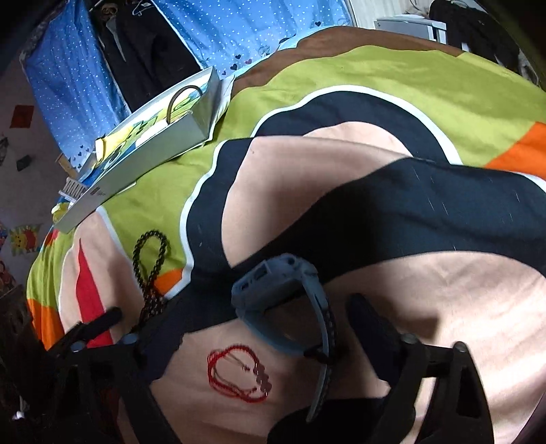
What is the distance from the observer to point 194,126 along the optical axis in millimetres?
172

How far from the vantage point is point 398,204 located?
0.113 meters

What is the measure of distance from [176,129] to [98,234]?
0.178 metres

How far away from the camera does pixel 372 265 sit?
0.115 metres

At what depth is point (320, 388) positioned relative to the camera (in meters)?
0.098

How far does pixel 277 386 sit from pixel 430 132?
0.236m

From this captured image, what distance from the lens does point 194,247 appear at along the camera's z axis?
0.166 metres

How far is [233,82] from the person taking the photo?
0.274 meters

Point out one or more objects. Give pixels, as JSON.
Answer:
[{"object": "tan ring", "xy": [183, 101]}]

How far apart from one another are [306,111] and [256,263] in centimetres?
14.1

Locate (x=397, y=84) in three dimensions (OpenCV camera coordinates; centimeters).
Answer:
(12.6, -15.2, 13.6)

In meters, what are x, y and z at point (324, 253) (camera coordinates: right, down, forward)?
(0.035, 0.010, 0.132)

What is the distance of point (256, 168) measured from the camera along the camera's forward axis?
0.159m

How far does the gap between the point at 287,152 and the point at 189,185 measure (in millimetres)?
91

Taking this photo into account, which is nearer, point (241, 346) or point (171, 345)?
point (171, 345)

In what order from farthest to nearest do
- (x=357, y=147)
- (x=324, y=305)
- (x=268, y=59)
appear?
(x=268, y=59) > (x=357, y=147) > (x=324, y=305)

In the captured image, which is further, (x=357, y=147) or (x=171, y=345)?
(x=357, y=147)

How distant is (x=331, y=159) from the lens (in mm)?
141
